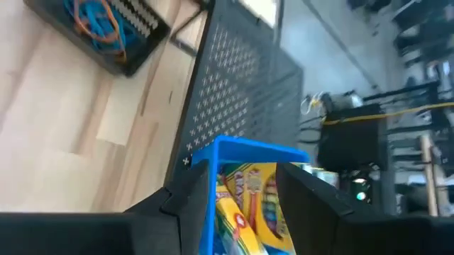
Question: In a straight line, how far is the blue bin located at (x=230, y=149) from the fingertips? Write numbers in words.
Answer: one hundred seventeen millimetres

